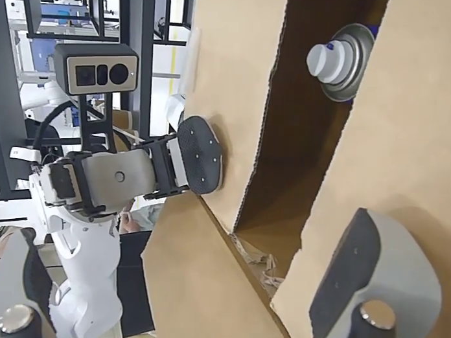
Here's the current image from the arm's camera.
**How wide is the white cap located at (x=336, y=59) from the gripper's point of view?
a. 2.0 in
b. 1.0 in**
b.

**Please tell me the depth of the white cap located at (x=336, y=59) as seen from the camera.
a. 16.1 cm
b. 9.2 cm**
a.

